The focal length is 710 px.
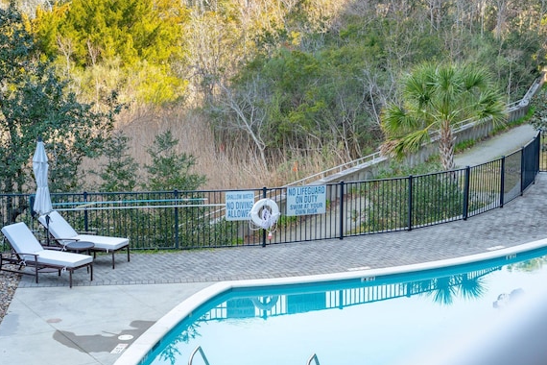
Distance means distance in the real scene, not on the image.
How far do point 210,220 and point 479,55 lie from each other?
2266 cm

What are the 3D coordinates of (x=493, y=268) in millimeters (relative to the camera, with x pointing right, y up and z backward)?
(4274, -1667, -13907)

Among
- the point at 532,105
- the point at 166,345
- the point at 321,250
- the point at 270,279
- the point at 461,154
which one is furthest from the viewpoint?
the point at 532,105

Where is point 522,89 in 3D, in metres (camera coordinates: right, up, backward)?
(14.34, 5.33, -41.17)

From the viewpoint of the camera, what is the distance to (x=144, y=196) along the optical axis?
17179 mm

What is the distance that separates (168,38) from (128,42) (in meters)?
3.66

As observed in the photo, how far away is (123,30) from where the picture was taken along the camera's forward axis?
43.2 metres

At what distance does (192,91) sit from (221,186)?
1911cm

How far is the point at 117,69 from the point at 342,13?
13067mm

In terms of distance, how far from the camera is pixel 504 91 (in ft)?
133

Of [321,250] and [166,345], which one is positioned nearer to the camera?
[166,345]

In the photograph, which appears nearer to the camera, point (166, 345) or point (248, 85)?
point (166, 345)

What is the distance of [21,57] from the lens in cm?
1768

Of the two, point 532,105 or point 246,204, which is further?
point 532,105

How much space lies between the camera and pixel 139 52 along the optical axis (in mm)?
42839

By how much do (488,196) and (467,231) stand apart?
2.92m

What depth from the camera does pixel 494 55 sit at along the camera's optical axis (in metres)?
39.7

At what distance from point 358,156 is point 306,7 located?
1616 cm

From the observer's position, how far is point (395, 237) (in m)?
15.8

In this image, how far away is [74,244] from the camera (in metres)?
13.0

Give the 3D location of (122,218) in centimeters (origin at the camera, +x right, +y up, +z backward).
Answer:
(-352, -84, -1663)

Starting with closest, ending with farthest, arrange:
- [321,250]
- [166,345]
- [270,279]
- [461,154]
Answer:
1. [166,345]
2. [270,279]
3. [321,250]
4. [461,154]

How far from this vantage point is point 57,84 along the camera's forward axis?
694 inches
